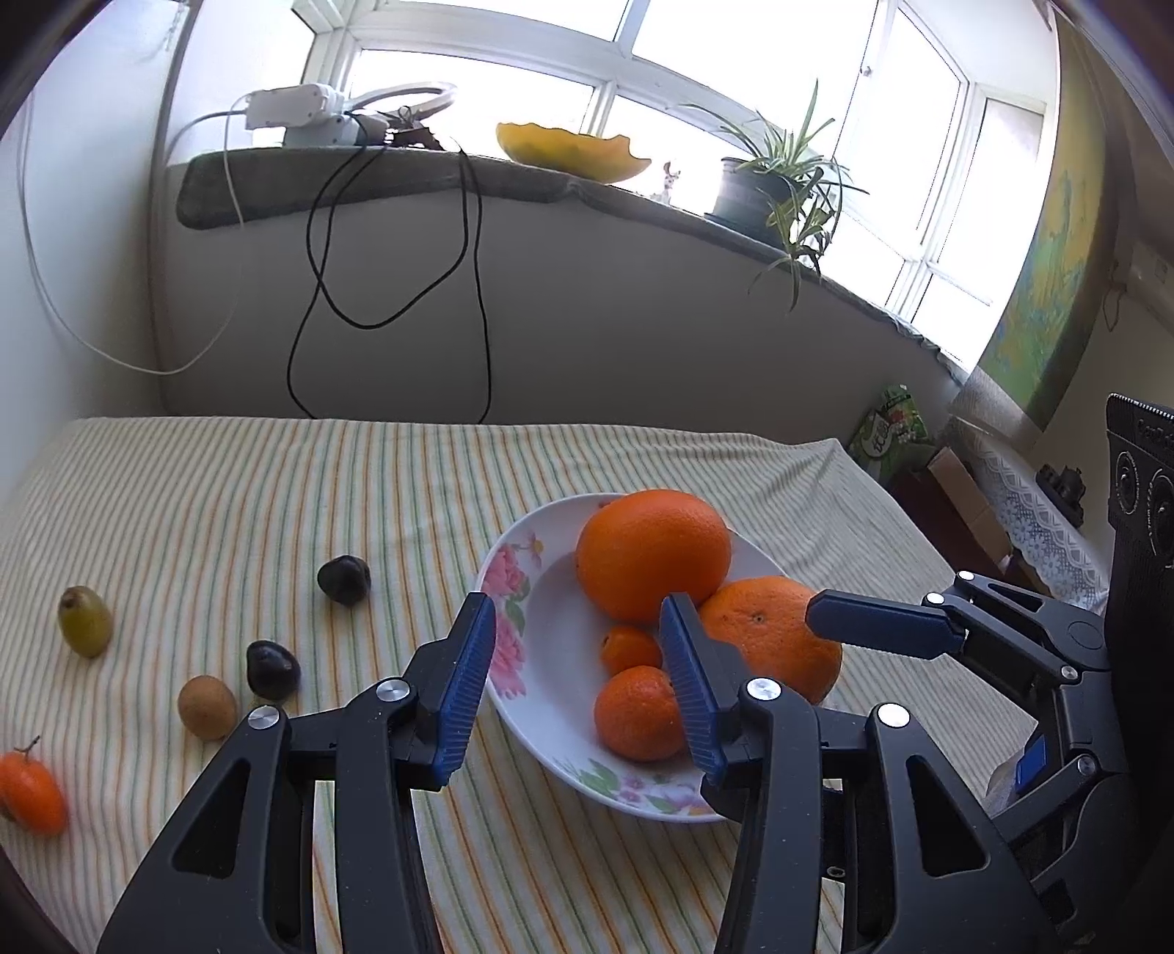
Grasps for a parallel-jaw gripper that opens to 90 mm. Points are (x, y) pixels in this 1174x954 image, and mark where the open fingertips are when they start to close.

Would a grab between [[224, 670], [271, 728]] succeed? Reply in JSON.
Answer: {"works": false, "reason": "slips"}

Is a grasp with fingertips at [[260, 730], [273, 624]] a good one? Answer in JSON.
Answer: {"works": true}

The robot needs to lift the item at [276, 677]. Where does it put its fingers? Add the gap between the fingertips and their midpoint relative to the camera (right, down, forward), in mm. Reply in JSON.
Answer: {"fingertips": [[258, 623], [285, 731]], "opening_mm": 53, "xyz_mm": [-128, 78, 143]}

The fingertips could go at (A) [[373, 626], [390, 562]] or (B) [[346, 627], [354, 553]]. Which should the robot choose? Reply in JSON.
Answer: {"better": "B", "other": "slips"}

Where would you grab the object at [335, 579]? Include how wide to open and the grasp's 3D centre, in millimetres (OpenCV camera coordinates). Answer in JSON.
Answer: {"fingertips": [[297, 593], [393, 577]], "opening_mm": 49, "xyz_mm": [-110, 47, 189]}

